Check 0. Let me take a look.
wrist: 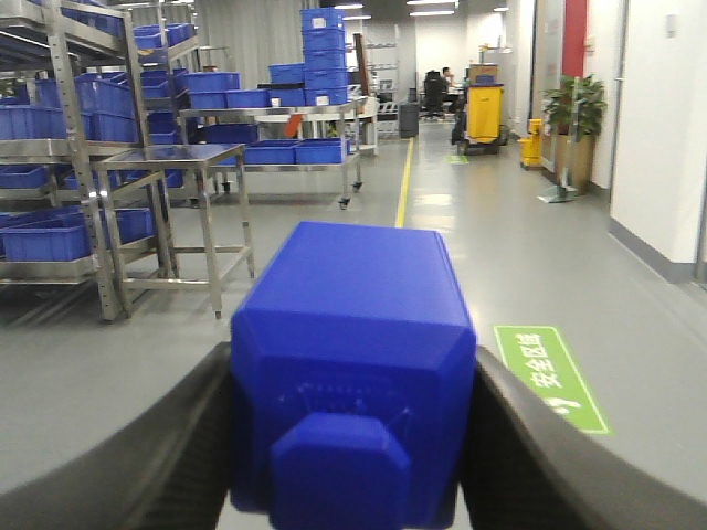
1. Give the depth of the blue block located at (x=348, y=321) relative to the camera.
97 mm
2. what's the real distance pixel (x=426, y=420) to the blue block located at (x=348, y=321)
21 mm
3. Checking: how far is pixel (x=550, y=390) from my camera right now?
1840 mm
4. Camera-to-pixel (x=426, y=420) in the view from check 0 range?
90 mm
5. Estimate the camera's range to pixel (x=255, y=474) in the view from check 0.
72 mm
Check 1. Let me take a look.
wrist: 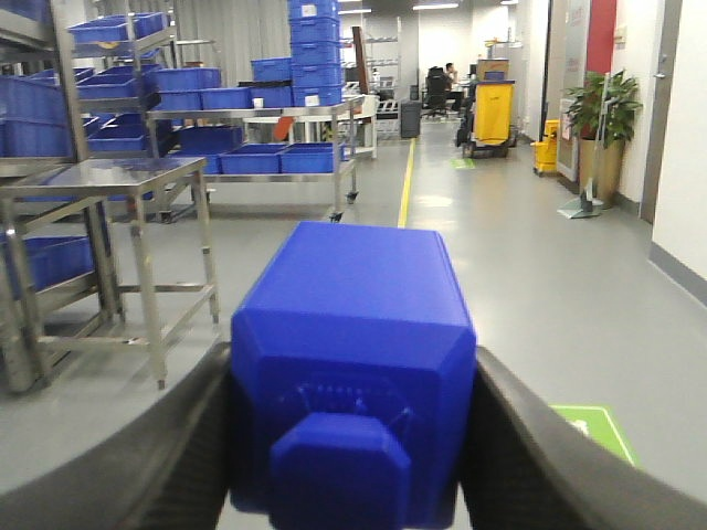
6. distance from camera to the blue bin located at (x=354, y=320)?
96 mm
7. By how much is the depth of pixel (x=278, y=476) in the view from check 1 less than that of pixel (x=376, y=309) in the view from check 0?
27 mm
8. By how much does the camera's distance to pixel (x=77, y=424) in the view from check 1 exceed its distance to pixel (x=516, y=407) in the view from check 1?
1779 mm
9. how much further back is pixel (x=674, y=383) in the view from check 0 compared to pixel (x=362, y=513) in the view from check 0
1770 mm
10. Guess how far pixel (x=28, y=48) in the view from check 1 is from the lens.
2331 mm
